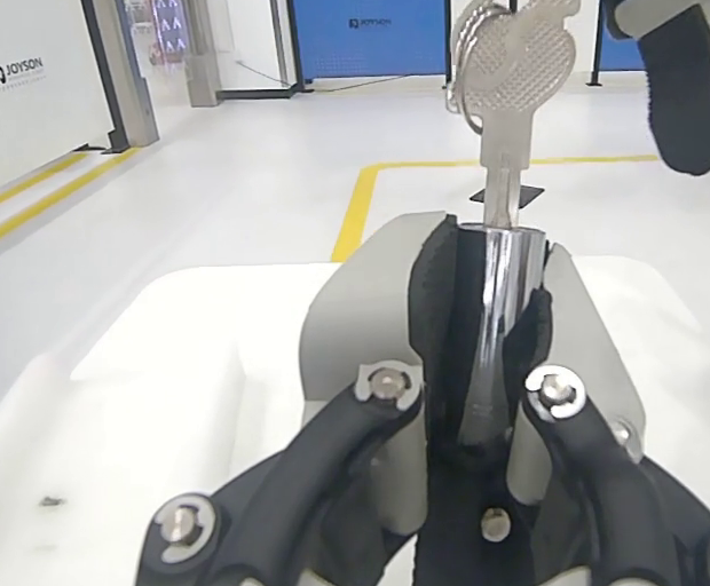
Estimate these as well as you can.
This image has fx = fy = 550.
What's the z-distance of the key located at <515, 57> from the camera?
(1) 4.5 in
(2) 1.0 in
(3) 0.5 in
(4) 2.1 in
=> 1
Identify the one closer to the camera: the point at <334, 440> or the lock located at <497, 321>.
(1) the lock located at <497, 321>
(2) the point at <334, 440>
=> 2
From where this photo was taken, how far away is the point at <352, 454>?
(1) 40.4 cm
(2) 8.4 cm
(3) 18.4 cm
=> 2
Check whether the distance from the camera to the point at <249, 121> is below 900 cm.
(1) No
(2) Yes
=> 2
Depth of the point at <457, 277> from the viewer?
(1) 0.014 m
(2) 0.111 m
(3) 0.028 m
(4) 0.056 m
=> 2
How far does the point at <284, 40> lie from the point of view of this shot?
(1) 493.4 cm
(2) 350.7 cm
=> 1
